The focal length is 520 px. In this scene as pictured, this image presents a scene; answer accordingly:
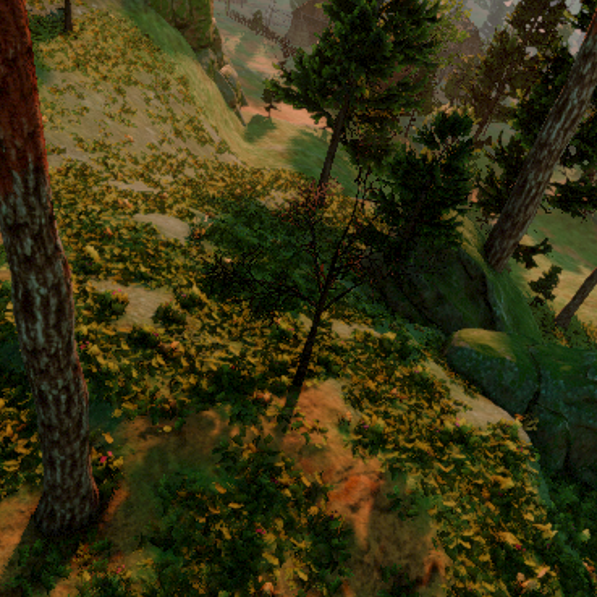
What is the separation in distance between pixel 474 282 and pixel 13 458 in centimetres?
1971

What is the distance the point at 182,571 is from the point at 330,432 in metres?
4.05

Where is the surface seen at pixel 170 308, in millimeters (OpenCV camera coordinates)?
(-3195, 274, 13335)

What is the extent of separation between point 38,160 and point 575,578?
41.1ft

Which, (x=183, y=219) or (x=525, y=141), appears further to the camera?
(x=525, y=141)

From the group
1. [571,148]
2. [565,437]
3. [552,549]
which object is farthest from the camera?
[571,148]

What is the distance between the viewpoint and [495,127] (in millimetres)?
75100

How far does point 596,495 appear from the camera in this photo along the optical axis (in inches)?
593

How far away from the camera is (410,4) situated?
89.2 ft

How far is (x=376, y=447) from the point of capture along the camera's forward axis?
1110 cm

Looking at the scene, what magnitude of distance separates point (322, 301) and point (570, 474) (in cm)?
1151

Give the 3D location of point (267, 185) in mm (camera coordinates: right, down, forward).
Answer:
(-1868, -7149, 33543)

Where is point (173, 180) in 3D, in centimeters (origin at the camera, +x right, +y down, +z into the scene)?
(-631, -600, 2735)

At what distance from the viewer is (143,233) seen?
1589 cm

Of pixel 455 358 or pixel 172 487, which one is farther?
pixel 455 358

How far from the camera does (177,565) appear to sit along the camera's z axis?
8153mm

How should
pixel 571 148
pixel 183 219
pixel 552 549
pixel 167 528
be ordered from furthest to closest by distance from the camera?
pixel 571 148
pixel 183 219
pixel 552 549
pixel 167 528

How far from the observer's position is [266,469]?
960cm

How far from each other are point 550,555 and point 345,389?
578 centimetres

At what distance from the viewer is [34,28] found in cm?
2910

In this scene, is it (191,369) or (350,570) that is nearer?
(350,570)

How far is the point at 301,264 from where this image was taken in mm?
19762

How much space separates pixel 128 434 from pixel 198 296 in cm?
506
